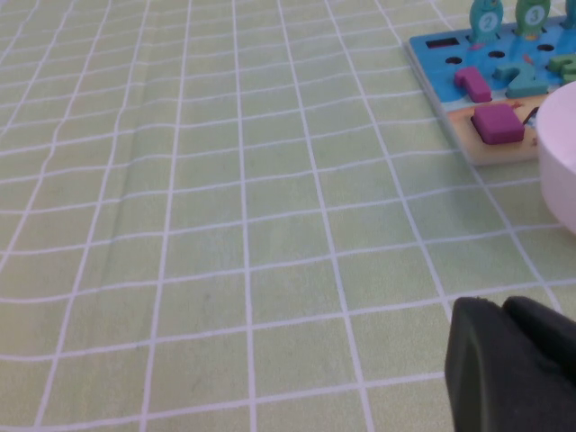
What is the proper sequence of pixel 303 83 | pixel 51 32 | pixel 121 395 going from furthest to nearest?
pixel 51 32, pixel 303 83, pixel 121 395

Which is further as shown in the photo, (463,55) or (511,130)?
(463,55)

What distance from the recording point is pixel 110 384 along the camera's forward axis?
0.257 metres

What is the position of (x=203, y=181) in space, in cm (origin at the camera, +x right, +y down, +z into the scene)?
(-5.3, -2.9, 36.8)

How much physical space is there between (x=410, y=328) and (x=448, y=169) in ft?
0.432

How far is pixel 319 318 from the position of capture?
27.6 centimetres

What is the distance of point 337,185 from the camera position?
0.353 meters

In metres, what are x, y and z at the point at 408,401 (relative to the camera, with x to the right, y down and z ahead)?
(0.054, 0.077, 0.238)

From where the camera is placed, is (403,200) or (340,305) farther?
(403,200)

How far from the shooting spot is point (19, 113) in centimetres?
46.0

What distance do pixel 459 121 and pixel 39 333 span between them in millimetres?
297

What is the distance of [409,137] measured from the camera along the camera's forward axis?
387 mm

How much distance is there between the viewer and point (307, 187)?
354 millimetres

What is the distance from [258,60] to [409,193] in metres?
0.225

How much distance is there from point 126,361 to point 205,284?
0.188 ft

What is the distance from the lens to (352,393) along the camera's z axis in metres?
0.243

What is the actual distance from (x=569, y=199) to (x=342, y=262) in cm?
11.8

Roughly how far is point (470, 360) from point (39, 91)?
49.0 cm

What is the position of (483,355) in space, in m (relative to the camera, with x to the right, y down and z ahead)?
(0.032, 0.021, 0.087)

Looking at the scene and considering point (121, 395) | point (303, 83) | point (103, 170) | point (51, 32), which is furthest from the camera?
point (51, 32)

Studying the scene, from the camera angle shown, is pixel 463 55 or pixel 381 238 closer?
pixel 381 238

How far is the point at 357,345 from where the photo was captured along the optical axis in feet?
0.859

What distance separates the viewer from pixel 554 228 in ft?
1.012
